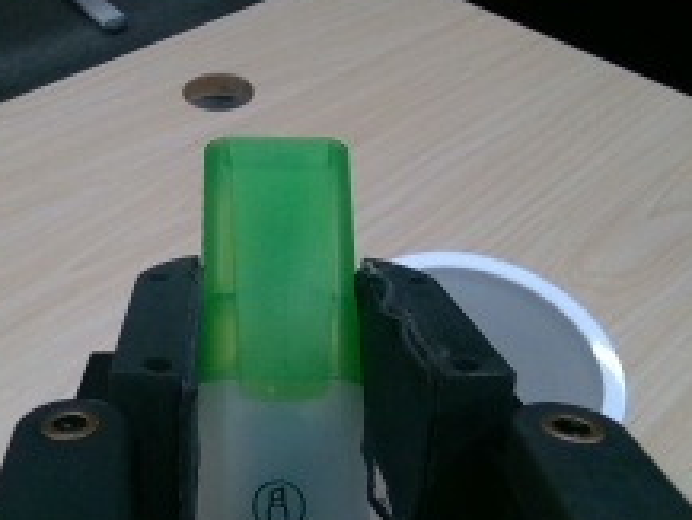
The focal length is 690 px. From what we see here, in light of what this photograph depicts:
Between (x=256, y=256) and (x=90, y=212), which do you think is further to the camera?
(x=90, y=212)

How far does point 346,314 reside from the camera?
10.5 centimetres

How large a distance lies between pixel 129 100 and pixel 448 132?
0.707 ft

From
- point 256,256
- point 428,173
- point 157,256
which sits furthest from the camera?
point 428,173

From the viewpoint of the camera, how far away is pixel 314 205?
0.375 ft

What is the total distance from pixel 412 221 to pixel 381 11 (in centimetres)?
26.7

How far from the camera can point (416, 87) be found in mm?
511

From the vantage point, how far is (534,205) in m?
0.428

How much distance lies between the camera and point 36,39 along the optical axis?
1.729 metres

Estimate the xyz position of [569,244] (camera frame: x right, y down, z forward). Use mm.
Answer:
(120, -8, 407)

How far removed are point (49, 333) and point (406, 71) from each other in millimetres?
328

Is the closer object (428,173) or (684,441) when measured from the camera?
(684,441)

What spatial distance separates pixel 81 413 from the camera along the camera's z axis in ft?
0.225

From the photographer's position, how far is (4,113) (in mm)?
441

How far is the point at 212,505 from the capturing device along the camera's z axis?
3.45 inches

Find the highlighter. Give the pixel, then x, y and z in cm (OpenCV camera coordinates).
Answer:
(275, 381), at (-1.0, 1.7, 9.5)

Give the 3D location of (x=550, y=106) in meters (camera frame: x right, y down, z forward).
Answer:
(0.136, -0.105, 0.509)

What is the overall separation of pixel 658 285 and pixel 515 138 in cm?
13.5
